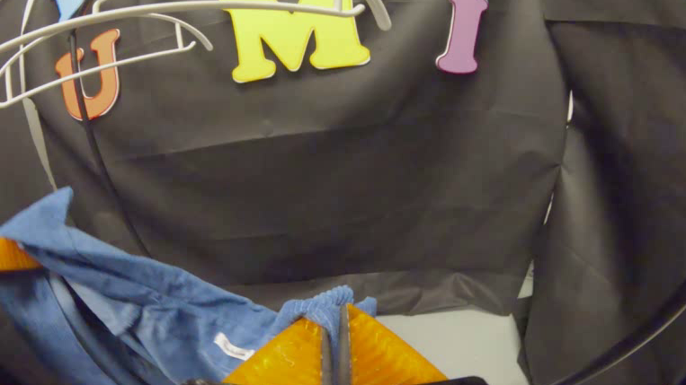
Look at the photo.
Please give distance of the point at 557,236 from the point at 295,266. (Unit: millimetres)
897 millimetres

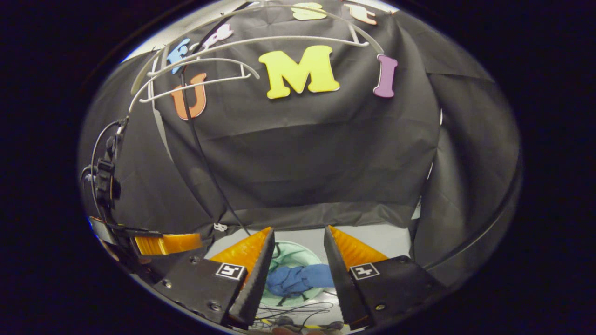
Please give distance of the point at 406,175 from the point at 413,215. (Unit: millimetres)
386 millimetres

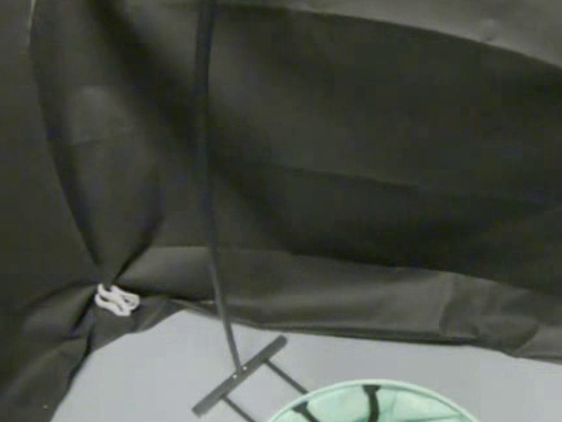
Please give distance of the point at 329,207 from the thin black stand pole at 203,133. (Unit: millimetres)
361 millimetres

